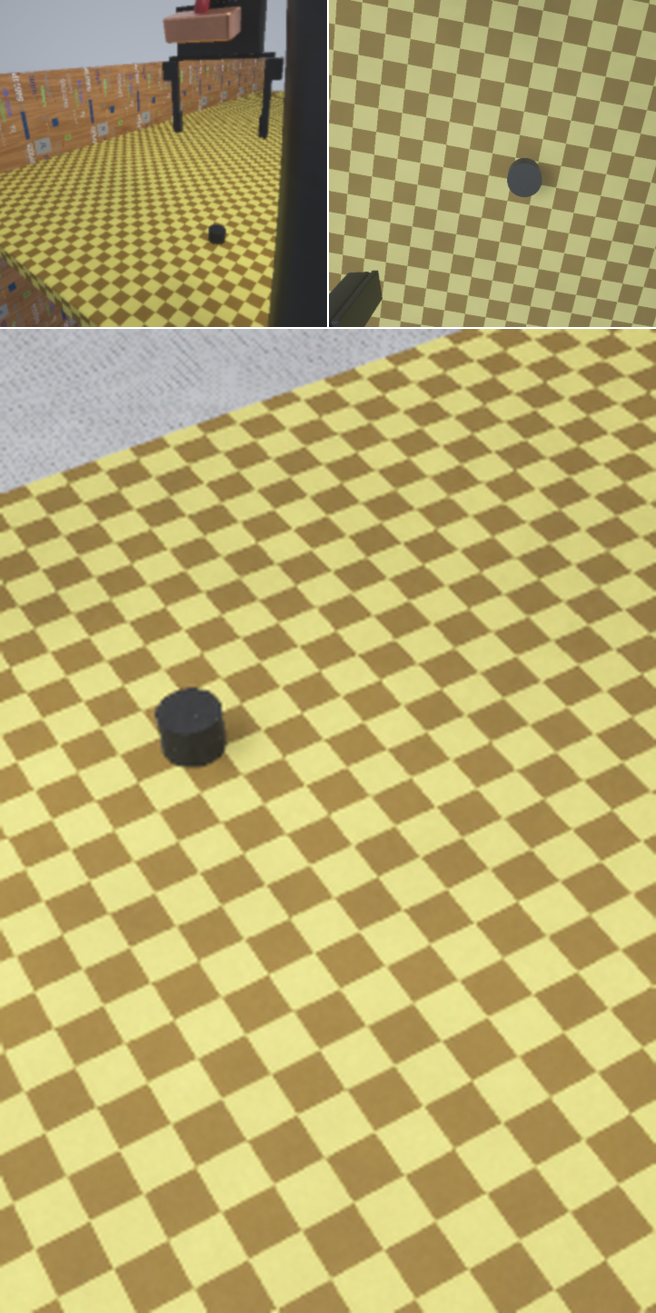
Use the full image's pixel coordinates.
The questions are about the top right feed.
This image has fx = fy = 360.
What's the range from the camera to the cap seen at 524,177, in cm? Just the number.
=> 28.6
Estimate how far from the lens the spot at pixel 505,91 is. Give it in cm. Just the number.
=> 29.1
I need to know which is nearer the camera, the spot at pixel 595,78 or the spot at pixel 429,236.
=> spot at pixel 595,78
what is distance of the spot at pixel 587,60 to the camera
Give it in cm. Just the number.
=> 28.0
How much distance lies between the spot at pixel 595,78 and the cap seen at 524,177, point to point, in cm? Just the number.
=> 9.6
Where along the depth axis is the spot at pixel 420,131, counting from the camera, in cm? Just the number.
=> 30.5
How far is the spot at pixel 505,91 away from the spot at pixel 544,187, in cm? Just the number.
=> 8.7
